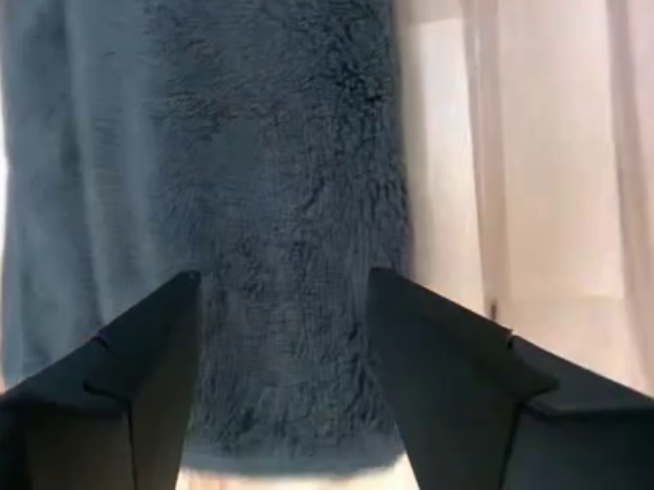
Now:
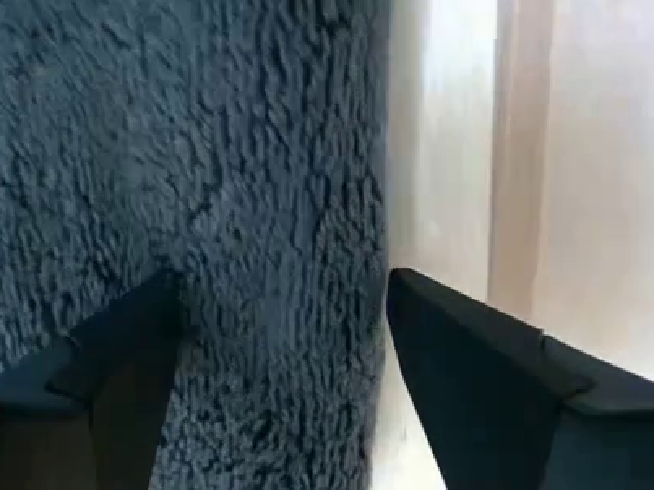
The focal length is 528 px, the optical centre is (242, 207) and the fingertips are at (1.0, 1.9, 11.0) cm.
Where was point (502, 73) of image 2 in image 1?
[474, 125]
